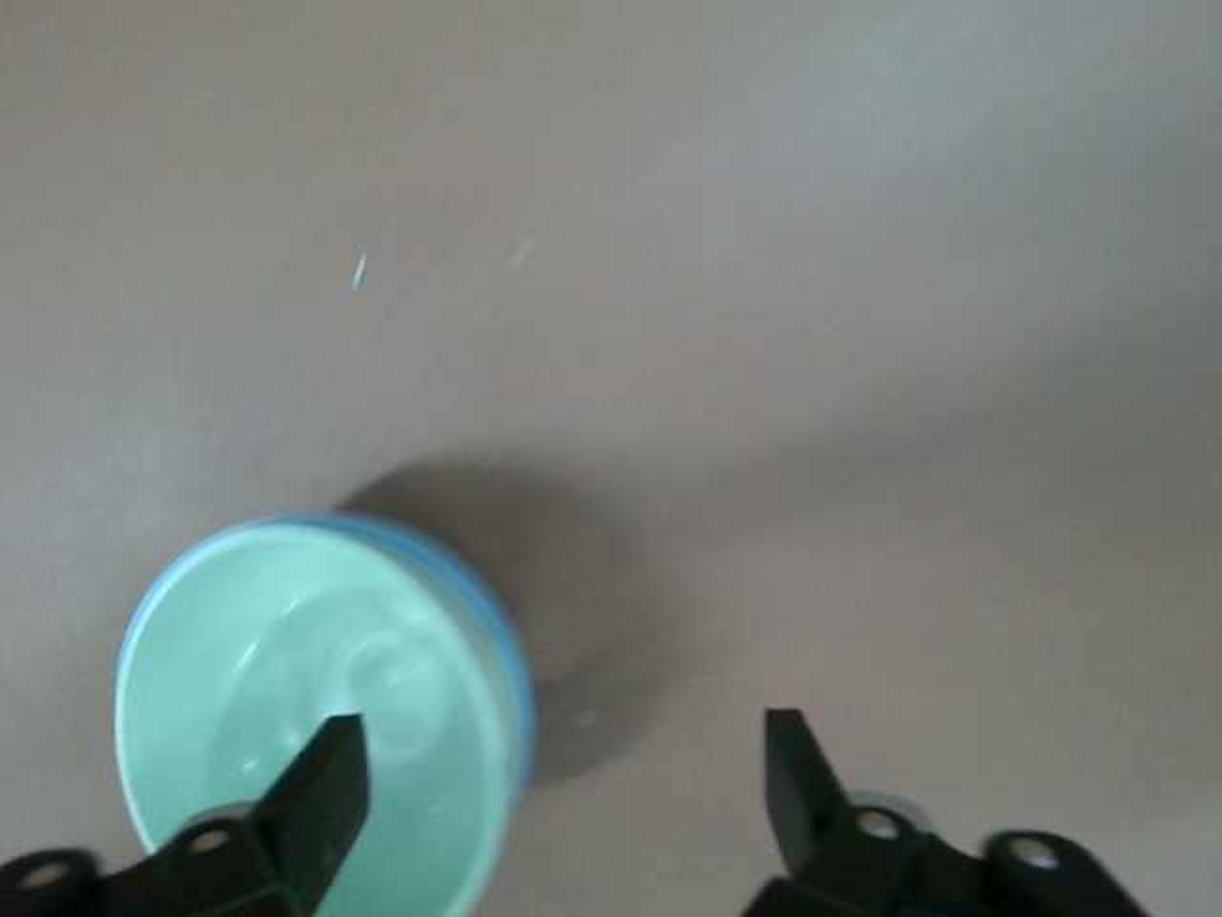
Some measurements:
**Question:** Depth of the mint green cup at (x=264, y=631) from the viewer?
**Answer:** 25.7 centimeters.

